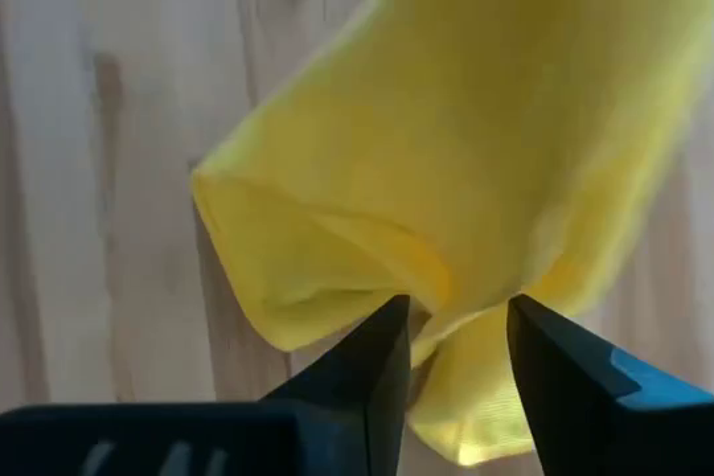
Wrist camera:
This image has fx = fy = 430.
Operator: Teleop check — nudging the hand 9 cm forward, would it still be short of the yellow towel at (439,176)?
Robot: Yes
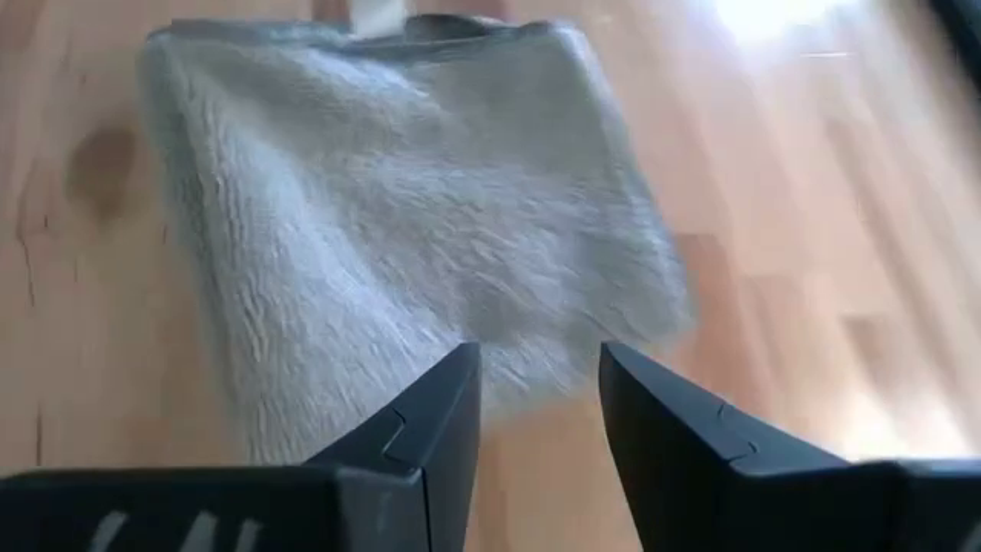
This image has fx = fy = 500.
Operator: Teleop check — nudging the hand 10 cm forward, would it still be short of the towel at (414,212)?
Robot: No
